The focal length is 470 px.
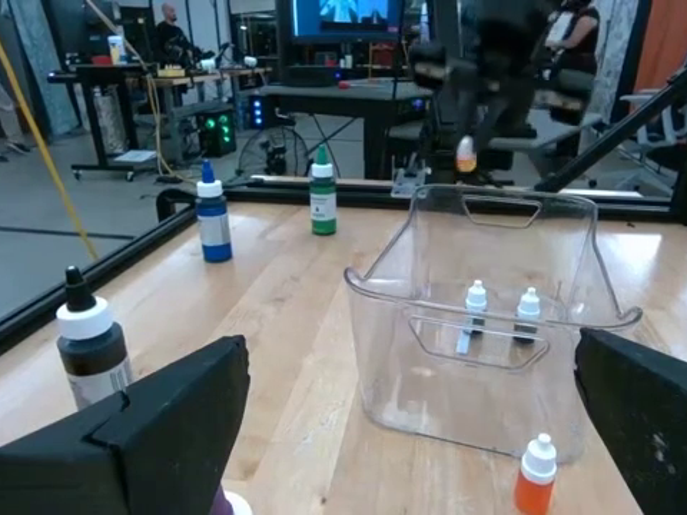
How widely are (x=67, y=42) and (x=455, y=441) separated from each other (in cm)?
441.1

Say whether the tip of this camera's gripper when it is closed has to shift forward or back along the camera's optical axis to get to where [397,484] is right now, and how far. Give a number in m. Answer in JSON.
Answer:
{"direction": "forward", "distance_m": 0.154}

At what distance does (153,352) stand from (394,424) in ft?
0.700

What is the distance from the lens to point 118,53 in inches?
143.70

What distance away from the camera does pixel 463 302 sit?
1.486 ft

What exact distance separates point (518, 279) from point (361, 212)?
29.8cm

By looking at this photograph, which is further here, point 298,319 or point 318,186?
point 318,186

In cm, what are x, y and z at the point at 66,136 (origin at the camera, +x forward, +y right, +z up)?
(527.3, -307.1, 134.3)

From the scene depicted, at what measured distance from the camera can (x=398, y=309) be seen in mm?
259

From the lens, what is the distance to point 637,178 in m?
3.000

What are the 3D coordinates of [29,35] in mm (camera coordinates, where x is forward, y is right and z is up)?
(4707, -3097, 2197)

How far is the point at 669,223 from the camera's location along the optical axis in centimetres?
64.4

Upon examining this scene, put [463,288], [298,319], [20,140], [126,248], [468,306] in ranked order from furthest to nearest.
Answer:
[20,140] > [126,248] > [463,288] > [298,319] > [468,306]

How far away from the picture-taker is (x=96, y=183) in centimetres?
385.7

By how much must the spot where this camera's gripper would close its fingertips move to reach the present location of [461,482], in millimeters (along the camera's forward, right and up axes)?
(154, 53, -110)

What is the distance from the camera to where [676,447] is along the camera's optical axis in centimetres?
7.2

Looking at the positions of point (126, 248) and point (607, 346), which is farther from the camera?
point (126, 248)

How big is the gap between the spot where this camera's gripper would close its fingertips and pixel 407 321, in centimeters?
15.5

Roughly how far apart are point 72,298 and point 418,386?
21.0 centimetres

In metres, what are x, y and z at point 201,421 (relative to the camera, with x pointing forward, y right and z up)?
(0.082, -0.025, -0.029)

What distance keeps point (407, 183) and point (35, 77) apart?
5.470m

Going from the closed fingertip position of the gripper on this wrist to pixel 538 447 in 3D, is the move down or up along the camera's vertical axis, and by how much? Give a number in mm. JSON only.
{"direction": "down", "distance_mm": 77}

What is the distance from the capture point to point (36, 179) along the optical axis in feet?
13.215

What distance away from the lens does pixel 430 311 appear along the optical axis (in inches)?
9.86

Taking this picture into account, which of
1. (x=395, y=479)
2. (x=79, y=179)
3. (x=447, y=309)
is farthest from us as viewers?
(x=79, y=179)

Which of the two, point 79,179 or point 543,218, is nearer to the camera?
point 543,218

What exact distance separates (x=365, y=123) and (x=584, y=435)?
3.017 feet
